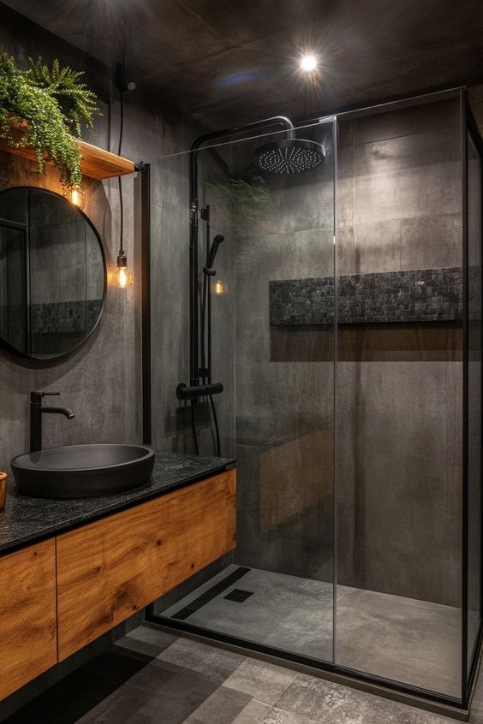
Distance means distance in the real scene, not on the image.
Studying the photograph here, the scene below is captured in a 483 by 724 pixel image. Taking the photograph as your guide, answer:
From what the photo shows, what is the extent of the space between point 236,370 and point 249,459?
16.3 inches

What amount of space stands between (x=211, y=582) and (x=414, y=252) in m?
1.90

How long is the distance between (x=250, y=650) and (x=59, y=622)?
1197 mm

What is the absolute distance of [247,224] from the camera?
247 centimetres

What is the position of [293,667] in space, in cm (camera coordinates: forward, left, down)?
(237, -22, 133)

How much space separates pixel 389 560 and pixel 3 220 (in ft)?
7.75

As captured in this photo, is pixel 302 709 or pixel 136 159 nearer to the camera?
pixel 302 709

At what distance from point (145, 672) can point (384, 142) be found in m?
2.67

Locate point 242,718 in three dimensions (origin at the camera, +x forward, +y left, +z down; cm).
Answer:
(205, 0, 134)

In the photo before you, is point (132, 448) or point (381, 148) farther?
point (381, 148)

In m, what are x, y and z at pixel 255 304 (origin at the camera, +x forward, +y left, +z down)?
(2.45, -0.06, -0.26)

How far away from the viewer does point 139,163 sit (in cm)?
266

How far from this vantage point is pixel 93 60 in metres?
2.46

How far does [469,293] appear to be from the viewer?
7.28 feet

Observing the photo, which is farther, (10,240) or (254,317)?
(254,317)

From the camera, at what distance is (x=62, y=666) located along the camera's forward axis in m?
2.30

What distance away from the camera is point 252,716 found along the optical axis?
2.05 metres

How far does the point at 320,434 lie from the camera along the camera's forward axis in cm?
236

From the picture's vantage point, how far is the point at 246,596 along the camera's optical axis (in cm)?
251

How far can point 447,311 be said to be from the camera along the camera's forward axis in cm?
269

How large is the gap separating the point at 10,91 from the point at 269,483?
5.93ft
